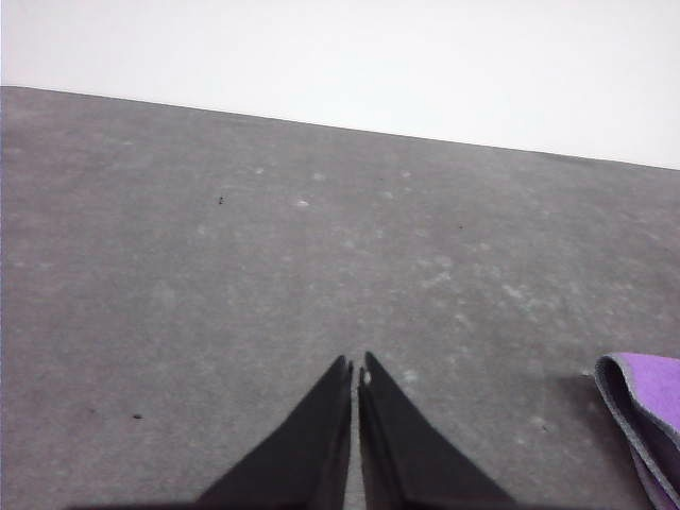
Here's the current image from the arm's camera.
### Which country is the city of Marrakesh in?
Morocco

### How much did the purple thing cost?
Can't tell from the photo.

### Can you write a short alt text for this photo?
A dark gripper points out over a mottled grey surface, with a purple and grey piece of fabric at the right edge.

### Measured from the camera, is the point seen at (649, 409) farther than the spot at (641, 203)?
No

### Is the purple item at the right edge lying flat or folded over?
It looks folded over, with a rounded bend at its near end.

